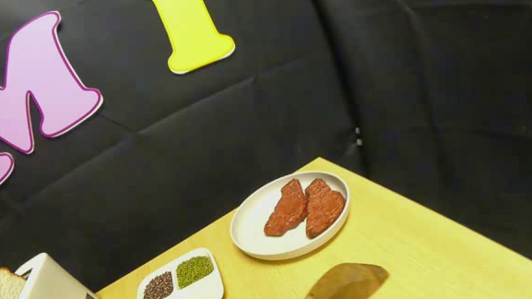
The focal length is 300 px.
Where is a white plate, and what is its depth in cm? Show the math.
Location: (256, 224)
Endpoints: (235, 244), (348, 188)
Apparent size = sqrt((348 - 235)**2 + (244 - 188)**2) = 126 px
Real size ~ 20.2 cm
Distance = focal length * real size / apparent size = 300 * 20.2 / 126 = 48.1 cm
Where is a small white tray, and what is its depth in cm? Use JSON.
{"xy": [181, 295], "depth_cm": 39.6}
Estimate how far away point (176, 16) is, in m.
0.519
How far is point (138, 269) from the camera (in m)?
0.519
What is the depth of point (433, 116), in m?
0.660
